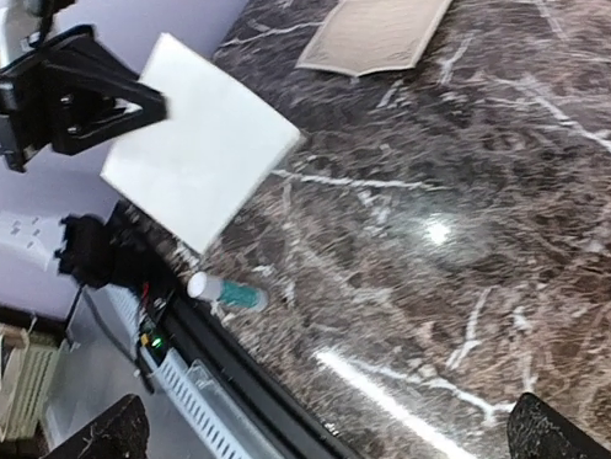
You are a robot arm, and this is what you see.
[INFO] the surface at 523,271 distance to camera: 0.296 metres
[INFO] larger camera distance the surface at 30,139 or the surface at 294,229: The surface at 294,229
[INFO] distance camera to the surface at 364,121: 0.442 metres
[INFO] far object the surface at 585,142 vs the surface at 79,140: The surface at 585,142
